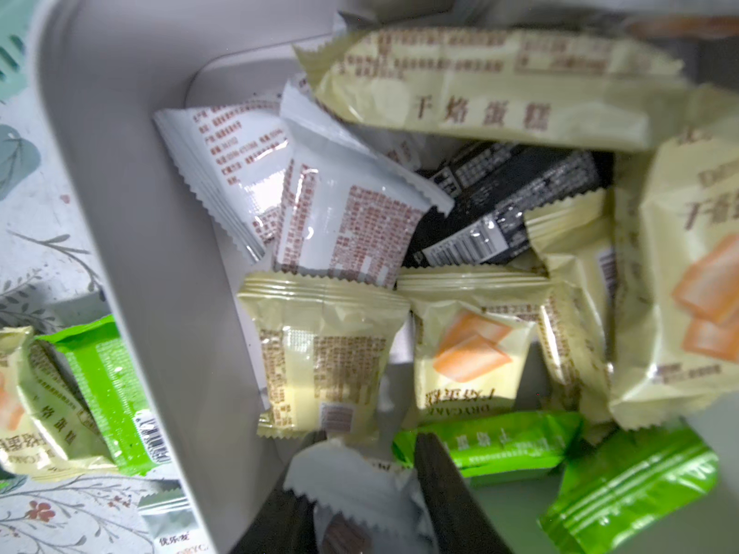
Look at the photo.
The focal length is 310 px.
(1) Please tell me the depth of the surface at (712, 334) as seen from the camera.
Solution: 3.2 inches.
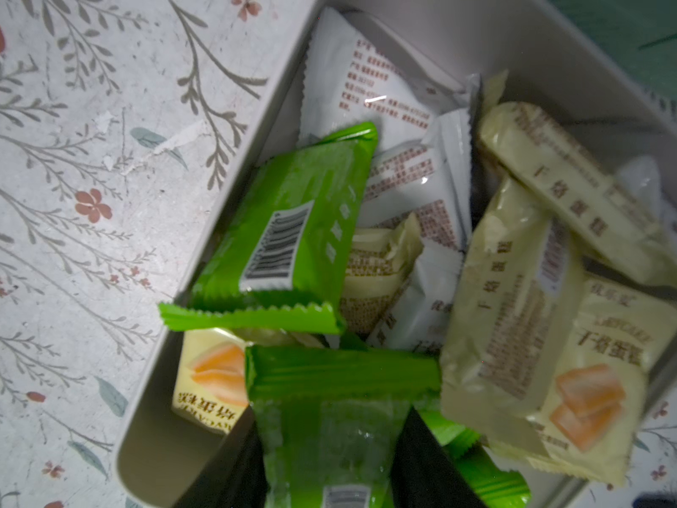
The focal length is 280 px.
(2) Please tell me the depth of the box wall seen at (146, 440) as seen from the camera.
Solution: 4.0 inches.
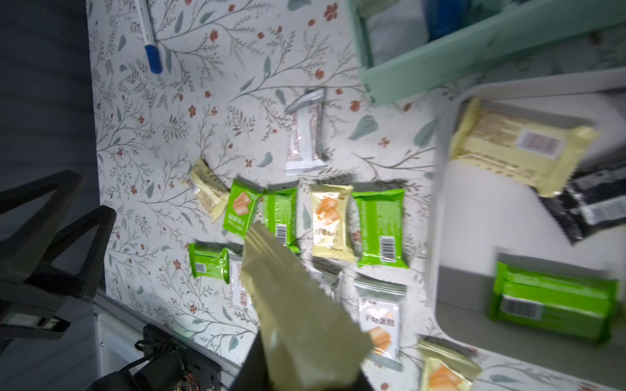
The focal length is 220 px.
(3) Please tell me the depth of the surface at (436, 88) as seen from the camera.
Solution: 8.3 inches.
